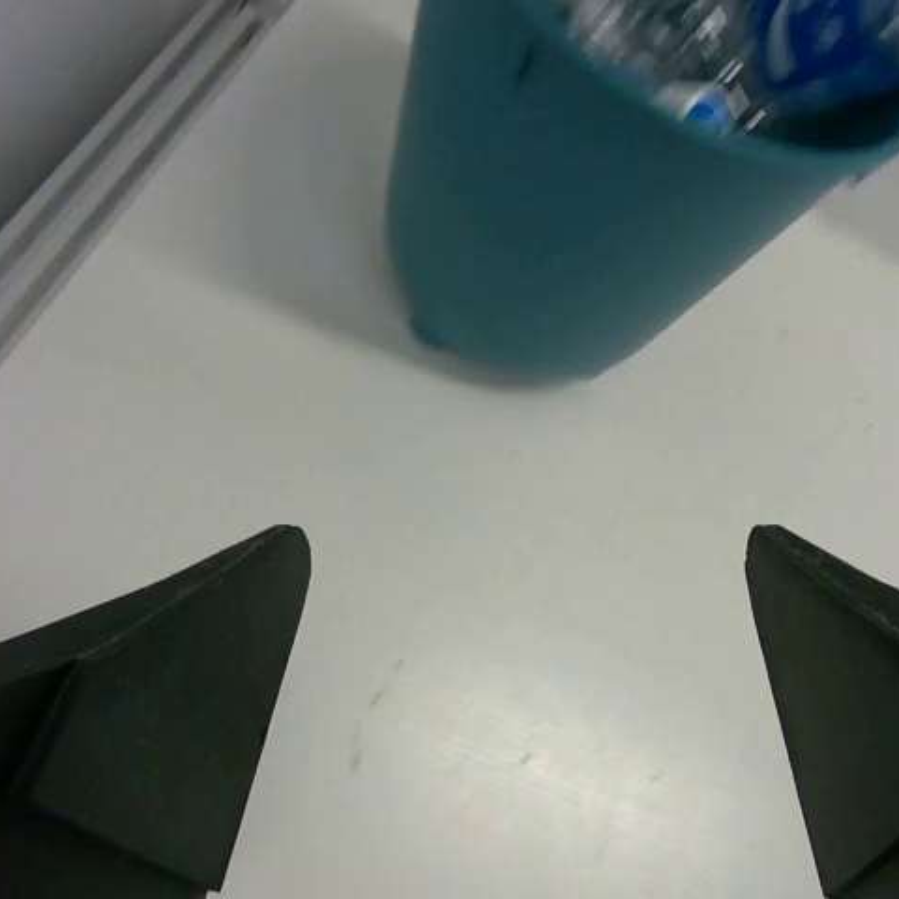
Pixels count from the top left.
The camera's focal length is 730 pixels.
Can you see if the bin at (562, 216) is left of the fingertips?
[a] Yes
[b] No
b
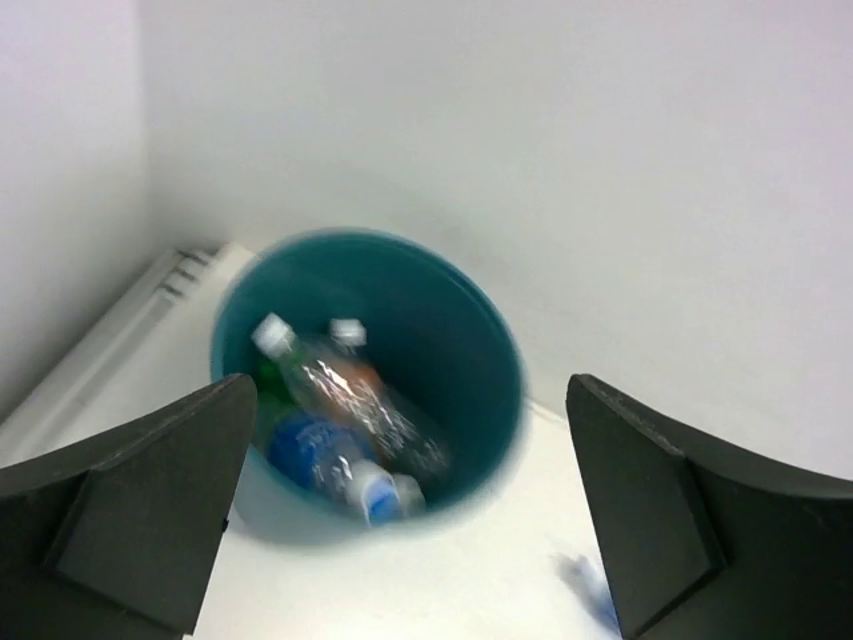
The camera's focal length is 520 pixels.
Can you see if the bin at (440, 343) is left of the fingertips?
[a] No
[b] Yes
a
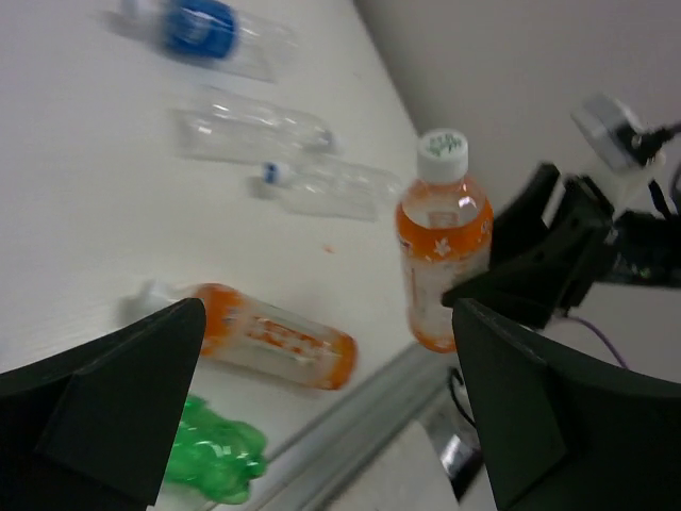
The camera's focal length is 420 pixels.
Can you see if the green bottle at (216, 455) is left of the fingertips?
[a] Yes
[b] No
a
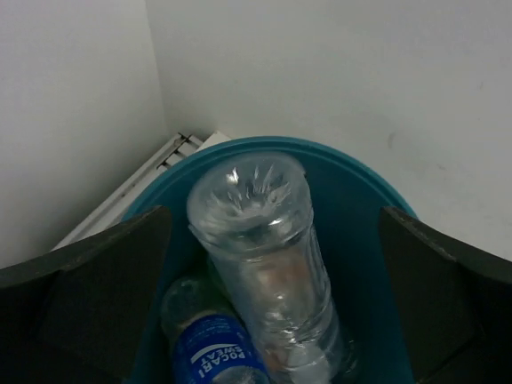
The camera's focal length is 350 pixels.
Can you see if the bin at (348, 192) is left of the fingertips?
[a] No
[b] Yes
a
